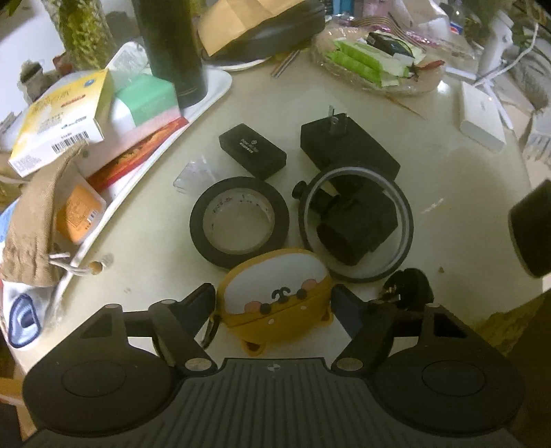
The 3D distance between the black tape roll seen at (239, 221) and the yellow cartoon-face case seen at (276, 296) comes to 0.10 meters.
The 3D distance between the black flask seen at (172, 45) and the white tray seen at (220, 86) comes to 0.09 meters.
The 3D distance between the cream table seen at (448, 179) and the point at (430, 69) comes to 0.25 meters.
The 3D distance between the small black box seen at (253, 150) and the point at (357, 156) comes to 0.09 meters.
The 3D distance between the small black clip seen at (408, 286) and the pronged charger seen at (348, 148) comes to 0.13 meters.
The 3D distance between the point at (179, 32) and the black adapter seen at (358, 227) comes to 0.28 meters.
